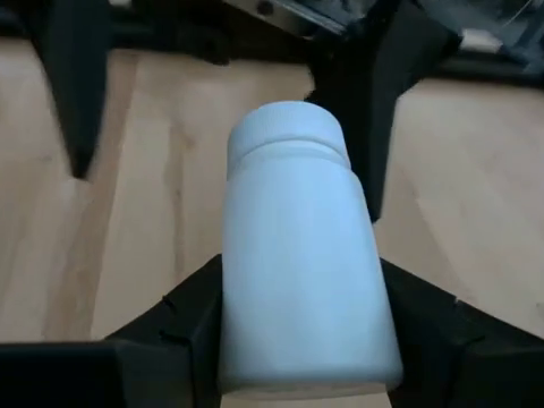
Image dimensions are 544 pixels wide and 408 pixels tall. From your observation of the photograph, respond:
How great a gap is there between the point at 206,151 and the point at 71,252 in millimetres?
125

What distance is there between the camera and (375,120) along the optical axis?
0.120 meters

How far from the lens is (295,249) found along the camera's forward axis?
0.079 m

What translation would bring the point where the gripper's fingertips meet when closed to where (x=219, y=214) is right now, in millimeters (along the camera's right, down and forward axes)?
(-43, -12, 139)

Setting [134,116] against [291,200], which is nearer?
[291,200]

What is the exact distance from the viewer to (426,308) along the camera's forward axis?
7.1cm

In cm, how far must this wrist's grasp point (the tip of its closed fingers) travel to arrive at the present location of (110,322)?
12.6

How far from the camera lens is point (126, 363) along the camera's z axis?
1.47 inches

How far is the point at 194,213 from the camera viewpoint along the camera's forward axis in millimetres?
245

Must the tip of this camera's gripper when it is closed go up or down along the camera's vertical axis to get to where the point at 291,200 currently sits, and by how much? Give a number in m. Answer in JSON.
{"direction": "up", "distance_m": 0.020}

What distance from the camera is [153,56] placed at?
1.218ft

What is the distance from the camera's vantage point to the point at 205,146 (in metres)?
0.292

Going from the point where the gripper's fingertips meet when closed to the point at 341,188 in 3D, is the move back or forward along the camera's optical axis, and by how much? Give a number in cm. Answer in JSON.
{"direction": "back", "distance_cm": 1.8}

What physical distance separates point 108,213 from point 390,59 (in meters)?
0.187

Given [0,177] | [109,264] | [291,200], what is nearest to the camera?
[291,200]

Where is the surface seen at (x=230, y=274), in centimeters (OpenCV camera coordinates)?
(-1.0, 1.6, 8.5)

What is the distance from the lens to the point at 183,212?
244 millimetres

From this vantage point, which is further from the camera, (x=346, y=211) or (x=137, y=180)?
(x=137, y=180)

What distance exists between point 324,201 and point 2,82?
1.095 ft

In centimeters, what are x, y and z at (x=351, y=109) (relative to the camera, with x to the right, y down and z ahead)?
(2.7, -3.2, 12.4)

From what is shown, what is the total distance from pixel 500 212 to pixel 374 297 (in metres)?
0.290

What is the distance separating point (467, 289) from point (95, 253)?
0.240 m

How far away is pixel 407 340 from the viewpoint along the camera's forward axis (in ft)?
0.247

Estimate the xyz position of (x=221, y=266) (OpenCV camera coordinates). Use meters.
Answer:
(-0.013, 0.016, 0.092)

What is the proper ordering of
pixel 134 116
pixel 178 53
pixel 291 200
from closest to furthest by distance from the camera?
pixel 291 200 → pixel 134 116 → pixel 178 53

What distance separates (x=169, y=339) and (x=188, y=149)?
24.3 cm

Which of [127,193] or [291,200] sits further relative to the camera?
[127,193]
